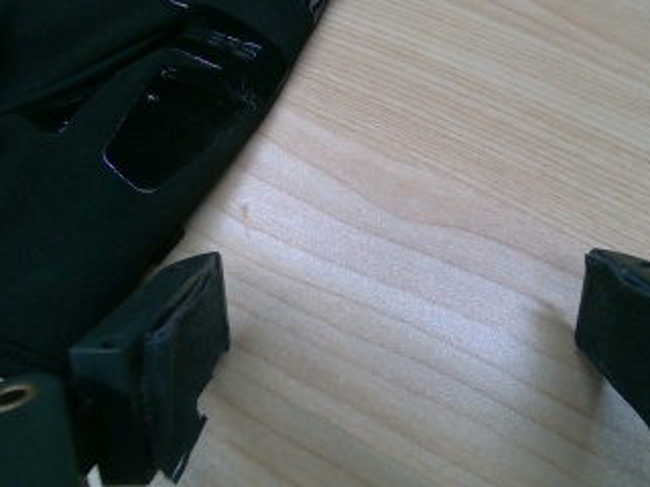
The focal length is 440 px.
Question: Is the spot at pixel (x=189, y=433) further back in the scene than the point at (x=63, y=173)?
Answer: nope

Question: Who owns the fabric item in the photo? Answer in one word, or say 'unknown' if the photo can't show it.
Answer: Unknown

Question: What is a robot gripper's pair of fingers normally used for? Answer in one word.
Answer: Grasping

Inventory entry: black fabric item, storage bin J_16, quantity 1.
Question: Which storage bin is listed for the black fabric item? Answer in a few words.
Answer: Bin J_16

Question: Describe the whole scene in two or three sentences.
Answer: A light wooden surface with visible grain fills most of the view. A black fabric item with a glossy patch lies at the upper left. Dark gripper fingers show at the lower left and right edges.

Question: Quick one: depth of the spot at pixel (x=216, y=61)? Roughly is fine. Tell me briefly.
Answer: 14 centimeters or so.

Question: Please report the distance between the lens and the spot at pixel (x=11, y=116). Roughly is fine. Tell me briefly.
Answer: Somewhere near 12 centimeters.

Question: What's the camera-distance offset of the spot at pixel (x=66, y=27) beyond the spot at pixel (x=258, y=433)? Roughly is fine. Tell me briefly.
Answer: 4 centimeters, approximately.

